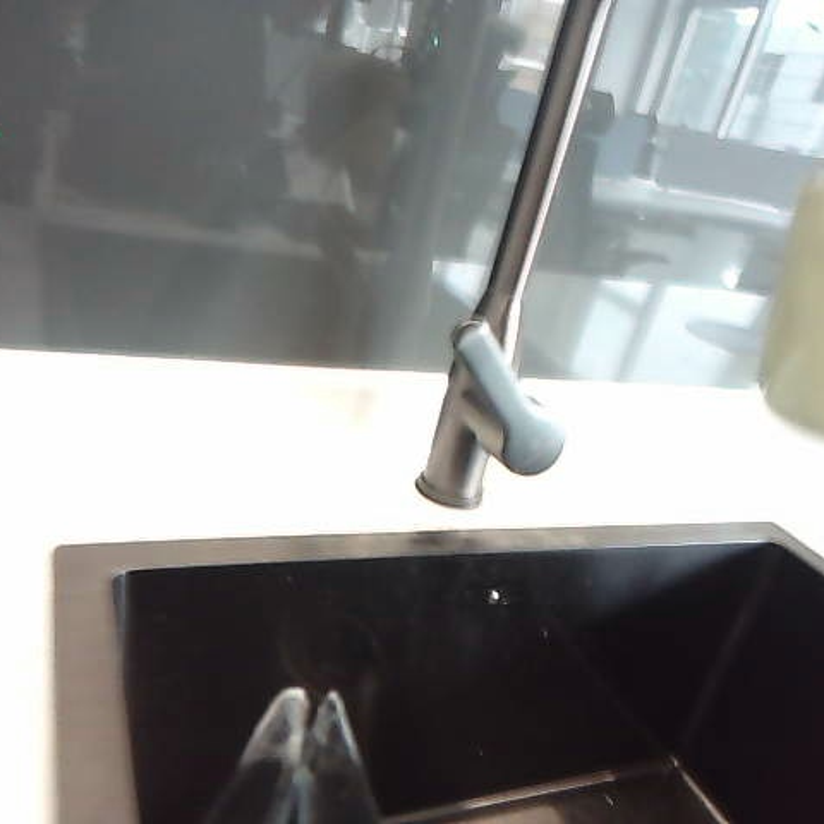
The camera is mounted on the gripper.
Query: How far laterally do the gripper fingers have to travel to be aligned with the faucet at (502, 380)?
Result: Right 6.7 cm.
Query: How far in front of the tool tip does the faucet at (502, 380) sit along the approach axis, ignoring sideways offset?
Result: 30.6 cm.
